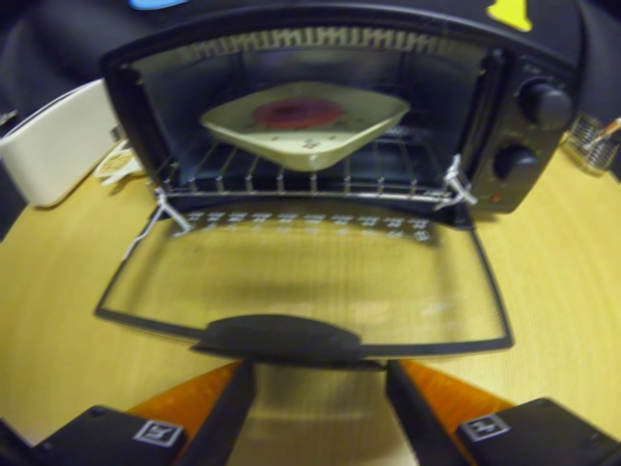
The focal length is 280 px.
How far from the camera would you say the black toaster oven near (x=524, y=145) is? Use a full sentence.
The estimated depth of the black toaster oven near (x=524, y=145) from the camera is 158 millimetres.
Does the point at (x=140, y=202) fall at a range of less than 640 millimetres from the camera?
yes
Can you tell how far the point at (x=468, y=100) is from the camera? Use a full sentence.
The point at (x=468, y=100) has a depth from the camera of 156 millimetres.
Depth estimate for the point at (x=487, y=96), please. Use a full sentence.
The depth of the point at (x=487, y=96) is 138 millimetres.
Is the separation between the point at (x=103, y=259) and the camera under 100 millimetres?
no
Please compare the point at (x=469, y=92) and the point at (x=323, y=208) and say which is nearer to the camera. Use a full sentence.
Of the point at (x=469, y=92) and the point at (x=323, y=208), the shallower in depth is the point at (x=469, y=92).
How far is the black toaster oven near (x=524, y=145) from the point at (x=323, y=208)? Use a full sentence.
The vector from the black toaster oven near (x=524, y=145) to the point at (x=323, y=208) has a length of 187 millimetres.
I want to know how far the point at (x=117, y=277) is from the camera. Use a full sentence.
Measured from the camera, the point at (x=117, y=277) is 218 millimetres away.
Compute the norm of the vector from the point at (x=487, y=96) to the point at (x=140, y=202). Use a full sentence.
The real-world distance between the point at (x=487, y=96) and the point at (x=140, y=202) is approximately 349 millimetres.
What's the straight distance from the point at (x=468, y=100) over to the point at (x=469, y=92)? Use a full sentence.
The point at (x=468, y=100) and the point at (x=469, y=92) are 7 millimetres apart.
